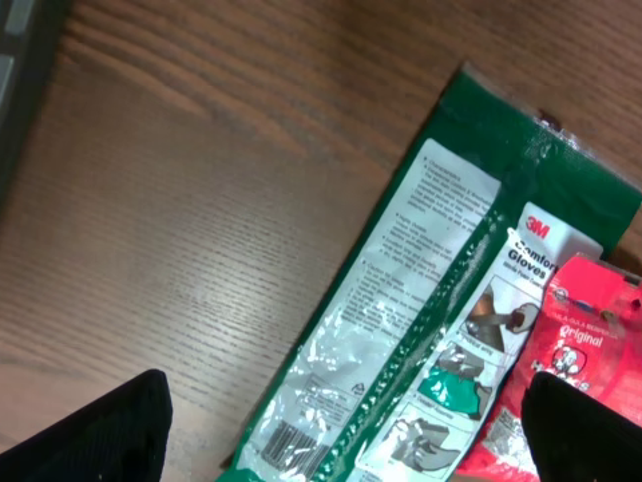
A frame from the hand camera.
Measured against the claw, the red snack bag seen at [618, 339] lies right.
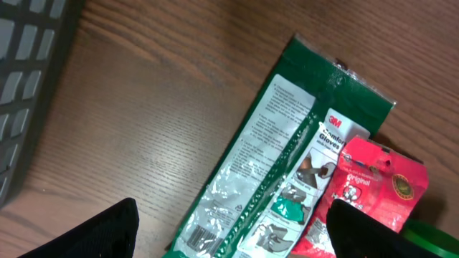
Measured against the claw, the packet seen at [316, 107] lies right.
